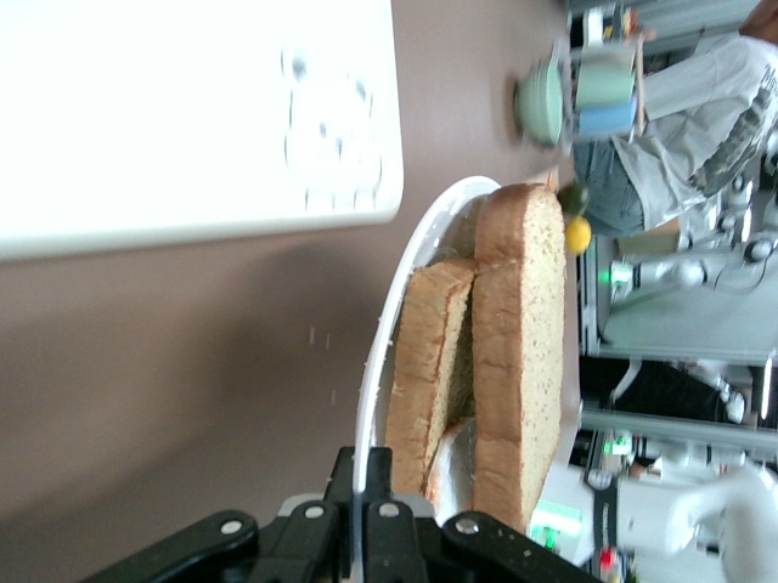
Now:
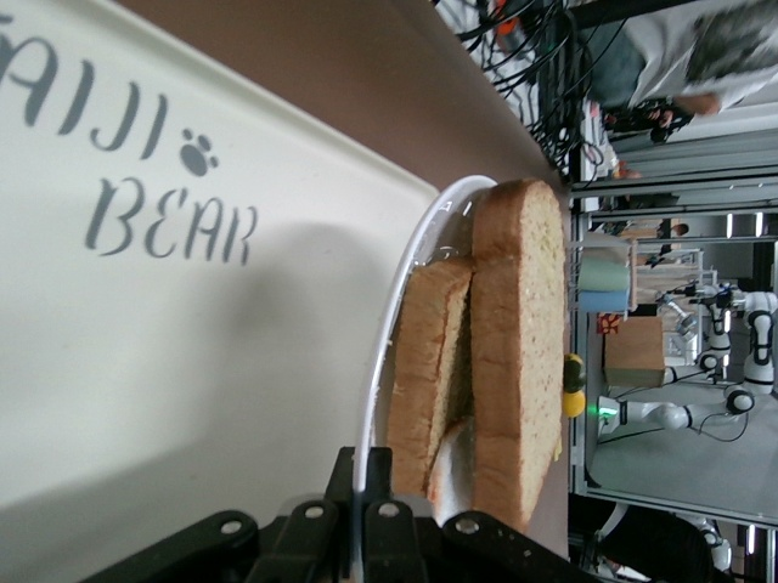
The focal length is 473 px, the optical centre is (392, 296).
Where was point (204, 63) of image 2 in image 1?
out of view
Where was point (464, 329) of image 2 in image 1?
moved
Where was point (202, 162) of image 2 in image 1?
out of view
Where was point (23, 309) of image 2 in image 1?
out of view
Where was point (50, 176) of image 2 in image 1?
out of view
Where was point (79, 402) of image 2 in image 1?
out of view
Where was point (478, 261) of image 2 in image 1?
moved
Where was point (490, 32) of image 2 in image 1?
out of view
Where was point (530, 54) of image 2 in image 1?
out of view
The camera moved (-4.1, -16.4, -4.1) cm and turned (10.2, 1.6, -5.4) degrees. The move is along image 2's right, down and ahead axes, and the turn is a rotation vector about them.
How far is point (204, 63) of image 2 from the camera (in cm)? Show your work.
Match in image 1: out of view, so can't triangulate
Depth by eye: about 20.0 cm
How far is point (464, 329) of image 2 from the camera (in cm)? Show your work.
Match in image 1: it moved, so can't triangulate
Depth by eye: about 17.7 cm
